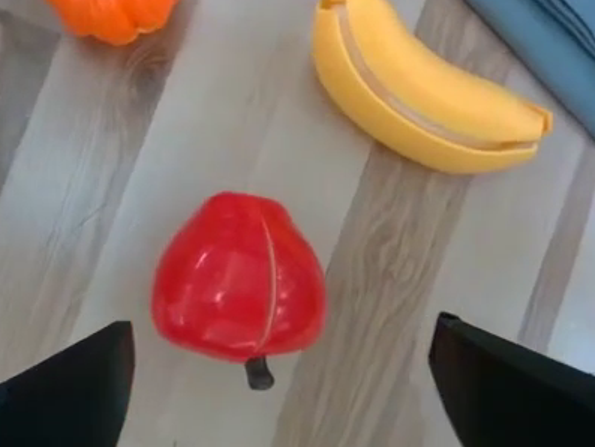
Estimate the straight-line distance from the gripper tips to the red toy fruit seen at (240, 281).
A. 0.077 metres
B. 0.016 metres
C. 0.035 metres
C.
